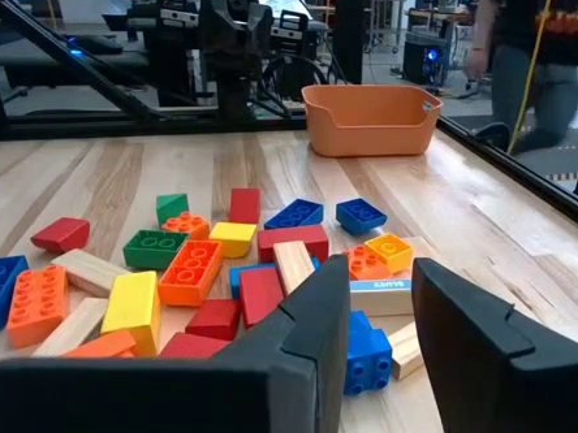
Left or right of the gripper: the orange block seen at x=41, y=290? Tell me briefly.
Left, that's it.
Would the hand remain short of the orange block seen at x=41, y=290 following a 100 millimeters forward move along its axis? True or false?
true
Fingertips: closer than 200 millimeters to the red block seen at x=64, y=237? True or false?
false
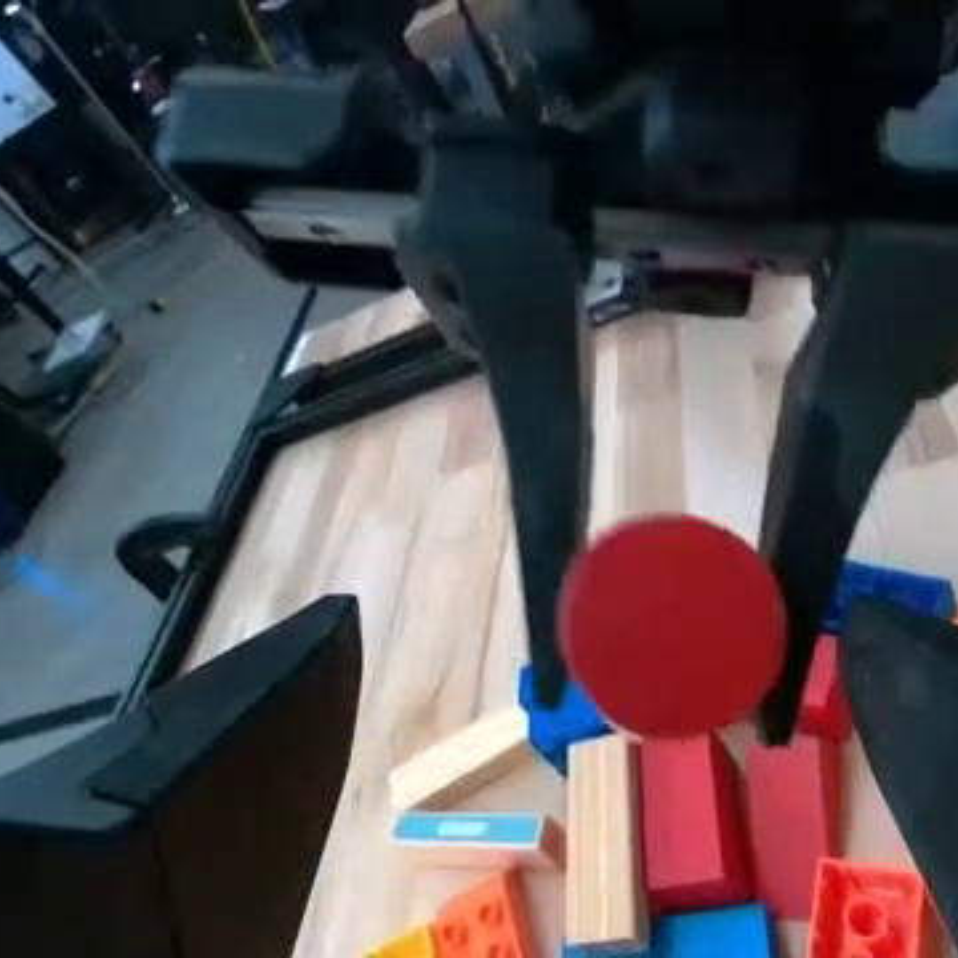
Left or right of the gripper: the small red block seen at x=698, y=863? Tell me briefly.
Right, that's it.
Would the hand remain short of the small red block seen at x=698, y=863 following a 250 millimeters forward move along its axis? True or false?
false
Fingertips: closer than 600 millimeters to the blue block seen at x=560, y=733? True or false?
true
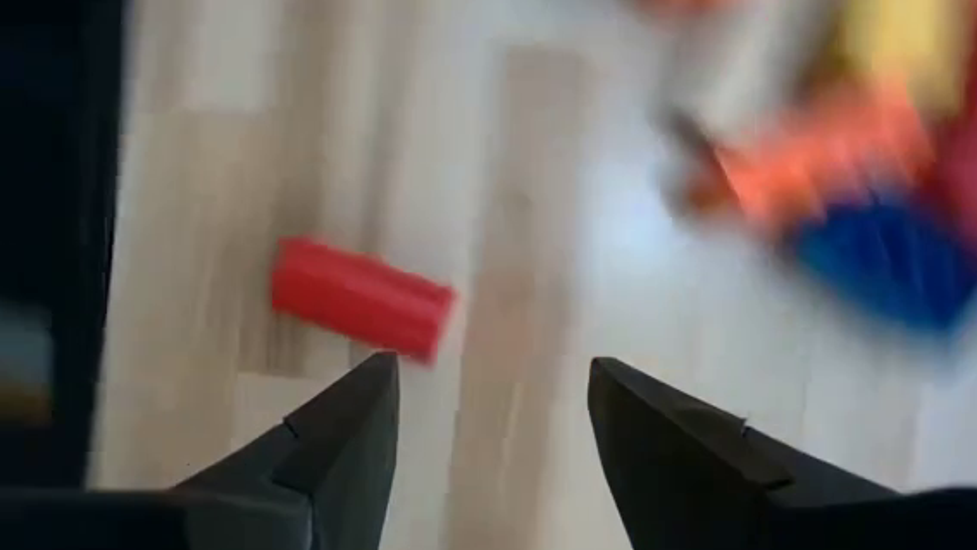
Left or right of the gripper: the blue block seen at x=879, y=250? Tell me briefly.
Right, that's it.
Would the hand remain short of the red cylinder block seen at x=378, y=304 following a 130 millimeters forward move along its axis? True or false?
false
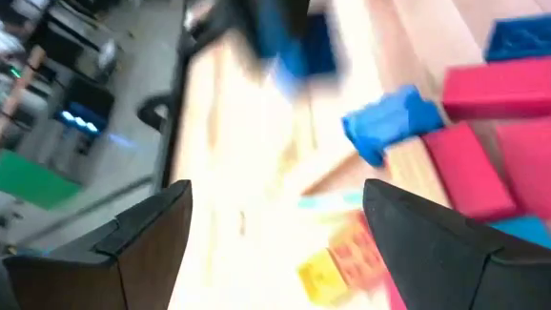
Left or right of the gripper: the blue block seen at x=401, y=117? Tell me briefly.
Right, that's it.
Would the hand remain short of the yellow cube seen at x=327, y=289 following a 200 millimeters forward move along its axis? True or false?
false
